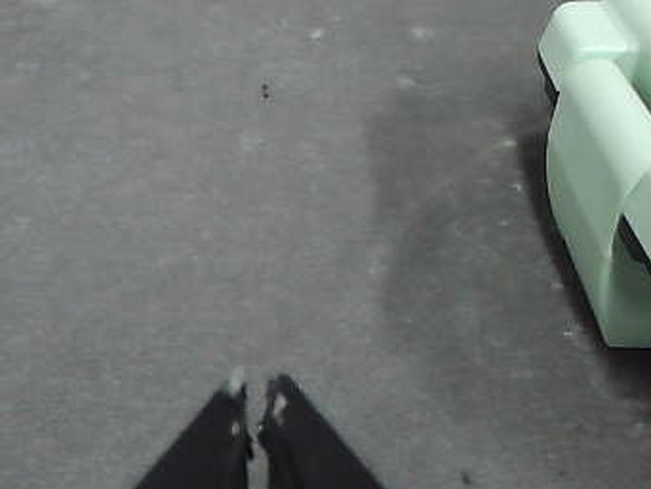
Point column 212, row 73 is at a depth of 475 millimetres.
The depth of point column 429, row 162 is 403 millimetres.
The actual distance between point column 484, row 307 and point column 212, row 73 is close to 228 millimetres.
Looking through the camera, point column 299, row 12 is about 551 millimetres away.
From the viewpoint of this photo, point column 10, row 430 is 266 millimetres away.
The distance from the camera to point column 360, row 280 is 331 millimetres.
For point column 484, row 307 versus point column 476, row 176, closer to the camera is point column 484, row 307.
